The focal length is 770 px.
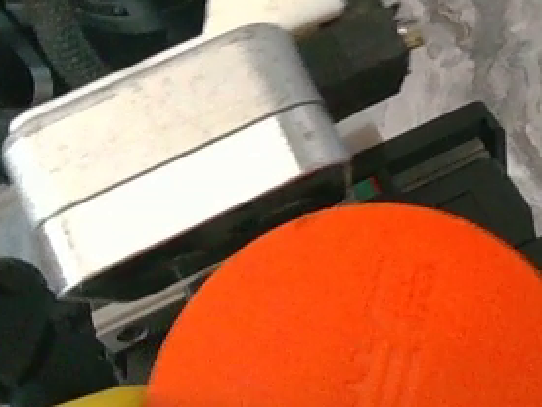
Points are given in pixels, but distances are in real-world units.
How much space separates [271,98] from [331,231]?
0.074ft

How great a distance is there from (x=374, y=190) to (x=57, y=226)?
3.07 inches

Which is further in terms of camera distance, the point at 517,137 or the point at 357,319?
the point at 517,137

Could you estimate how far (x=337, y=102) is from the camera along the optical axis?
0.385 ft

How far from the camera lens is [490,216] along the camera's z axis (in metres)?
0.153

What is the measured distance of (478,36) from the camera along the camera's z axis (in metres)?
0.621

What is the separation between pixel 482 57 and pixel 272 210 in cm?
54.4

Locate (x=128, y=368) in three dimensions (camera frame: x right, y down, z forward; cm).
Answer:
(-2.8, 3.3, 16.5)

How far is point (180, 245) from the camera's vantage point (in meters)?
0.103

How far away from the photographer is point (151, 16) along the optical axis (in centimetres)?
19.0

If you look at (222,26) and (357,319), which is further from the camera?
(222,26)

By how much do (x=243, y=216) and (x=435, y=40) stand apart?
0.582m

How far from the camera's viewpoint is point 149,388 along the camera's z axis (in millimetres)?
87

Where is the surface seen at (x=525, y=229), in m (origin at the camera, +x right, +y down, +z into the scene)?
(0.051, 0.006, 0.149)

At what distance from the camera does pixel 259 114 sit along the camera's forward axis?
0.100 meters

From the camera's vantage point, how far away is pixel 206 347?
8.6 centimetres

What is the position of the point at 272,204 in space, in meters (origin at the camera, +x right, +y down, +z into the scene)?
(0.001, 0.000, 0.103)

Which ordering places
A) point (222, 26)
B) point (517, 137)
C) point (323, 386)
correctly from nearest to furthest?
point (323, 386) < point (222, 26) < point (517, 137)

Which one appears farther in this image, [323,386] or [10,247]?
[10,247]

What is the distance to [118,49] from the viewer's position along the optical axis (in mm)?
202

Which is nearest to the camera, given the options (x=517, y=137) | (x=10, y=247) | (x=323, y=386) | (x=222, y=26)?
(x=323, y=386)
